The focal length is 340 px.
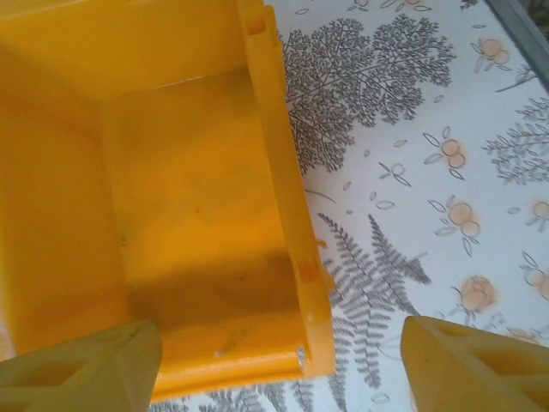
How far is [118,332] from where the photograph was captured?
0.270 ft

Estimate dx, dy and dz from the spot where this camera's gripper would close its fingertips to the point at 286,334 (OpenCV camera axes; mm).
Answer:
(3, 25, 64)

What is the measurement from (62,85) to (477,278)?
0.798 ft

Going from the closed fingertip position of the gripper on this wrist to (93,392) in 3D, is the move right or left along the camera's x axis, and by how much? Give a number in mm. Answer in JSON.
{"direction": "left", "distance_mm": 36}

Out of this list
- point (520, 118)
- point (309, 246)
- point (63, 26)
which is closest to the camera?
point (309, 246)

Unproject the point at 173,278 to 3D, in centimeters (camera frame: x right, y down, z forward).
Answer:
(-6.0, 4.2, 19.4)

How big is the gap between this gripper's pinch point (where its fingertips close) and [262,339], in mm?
67

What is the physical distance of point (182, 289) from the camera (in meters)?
0.193

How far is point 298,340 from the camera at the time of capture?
0.147 m

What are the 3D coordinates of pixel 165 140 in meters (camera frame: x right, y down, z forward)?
(-0.066, -0.039, 0.198)

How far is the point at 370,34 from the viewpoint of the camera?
0.194 m

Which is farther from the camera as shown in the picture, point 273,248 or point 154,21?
point 273,248

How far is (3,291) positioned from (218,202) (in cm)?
10.4

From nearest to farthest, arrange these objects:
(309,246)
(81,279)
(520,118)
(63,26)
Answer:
1. (309,246)
2. (63,26)
3. (81,279)
4. (520,118)

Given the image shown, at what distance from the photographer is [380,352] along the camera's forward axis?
0.603 feet

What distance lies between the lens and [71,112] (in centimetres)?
17.5

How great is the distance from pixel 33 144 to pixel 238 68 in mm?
113

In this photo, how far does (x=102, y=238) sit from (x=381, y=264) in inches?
6.07

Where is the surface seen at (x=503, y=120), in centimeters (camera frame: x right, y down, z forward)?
(12.7, -4.8, 18.5)

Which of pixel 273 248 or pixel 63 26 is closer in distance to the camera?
pixel 63 26

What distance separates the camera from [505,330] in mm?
179

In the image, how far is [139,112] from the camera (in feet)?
0.656

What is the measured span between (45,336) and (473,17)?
266mm

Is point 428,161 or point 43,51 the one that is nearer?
point 43,51

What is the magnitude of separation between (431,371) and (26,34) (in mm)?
184

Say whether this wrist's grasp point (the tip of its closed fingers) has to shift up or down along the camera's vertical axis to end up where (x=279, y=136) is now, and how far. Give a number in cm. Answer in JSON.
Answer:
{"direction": "up", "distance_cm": 5.9}

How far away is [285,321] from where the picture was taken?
177mm
